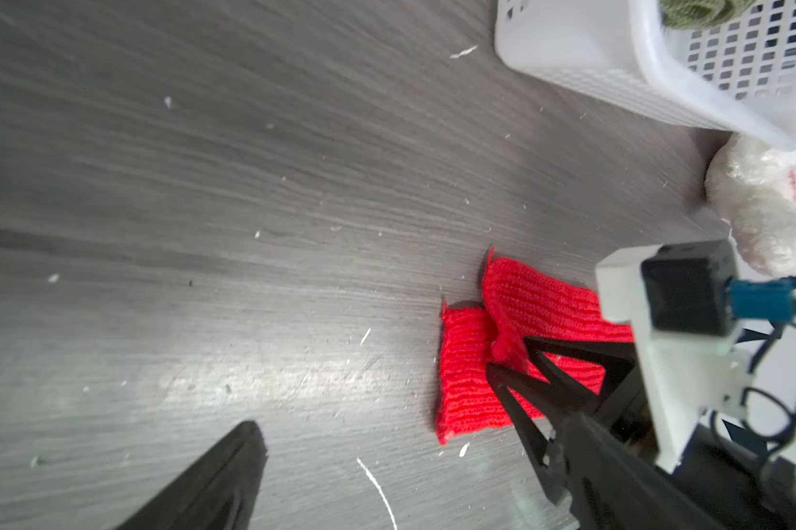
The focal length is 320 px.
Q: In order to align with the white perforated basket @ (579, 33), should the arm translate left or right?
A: Right
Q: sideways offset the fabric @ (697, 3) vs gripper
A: 25.0 cm to the right
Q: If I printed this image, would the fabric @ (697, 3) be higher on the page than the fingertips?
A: Yes
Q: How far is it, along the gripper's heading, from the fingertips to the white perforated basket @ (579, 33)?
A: 12.1 cm
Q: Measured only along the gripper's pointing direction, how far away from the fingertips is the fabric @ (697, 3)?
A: 27.6 cm
